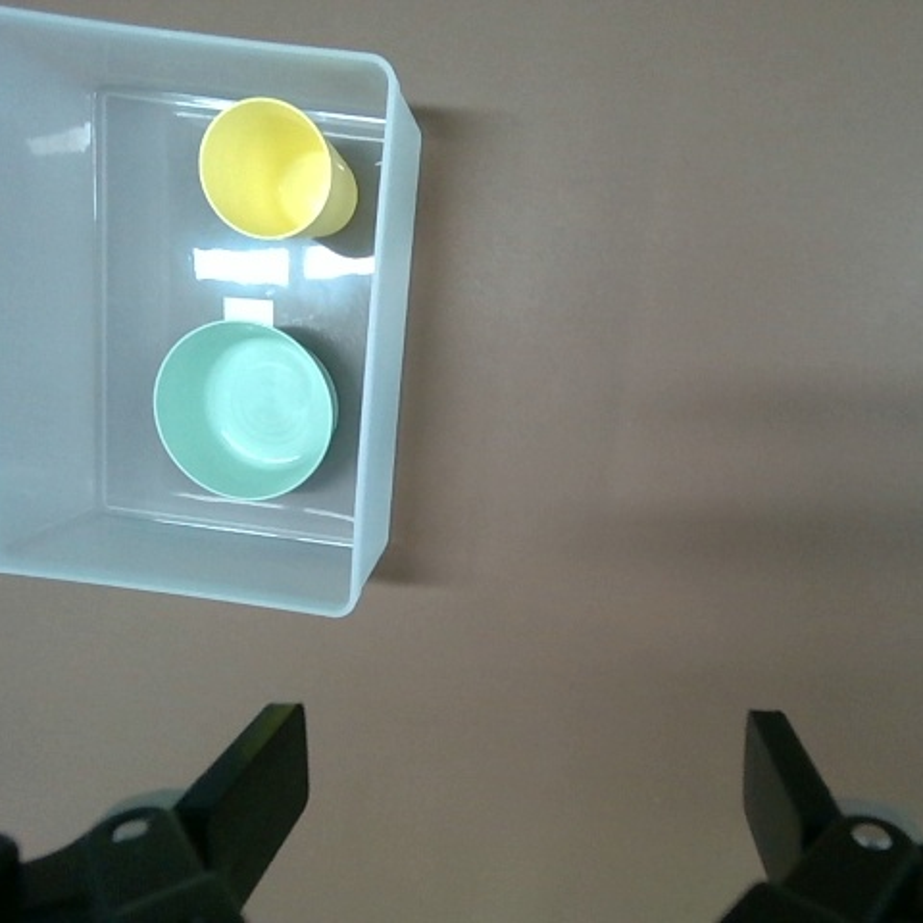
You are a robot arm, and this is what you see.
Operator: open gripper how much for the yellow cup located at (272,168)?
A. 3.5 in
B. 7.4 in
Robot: A. 3.5 in
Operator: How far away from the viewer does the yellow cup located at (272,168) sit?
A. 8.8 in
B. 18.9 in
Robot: B. 18.9 in
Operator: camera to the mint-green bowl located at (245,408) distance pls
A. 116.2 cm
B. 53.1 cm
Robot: B. 53.1 cm
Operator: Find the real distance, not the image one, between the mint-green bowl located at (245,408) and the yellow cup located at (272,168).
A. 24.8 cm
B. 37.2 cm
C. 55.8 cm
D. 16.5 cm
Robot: D. 16.5 cm
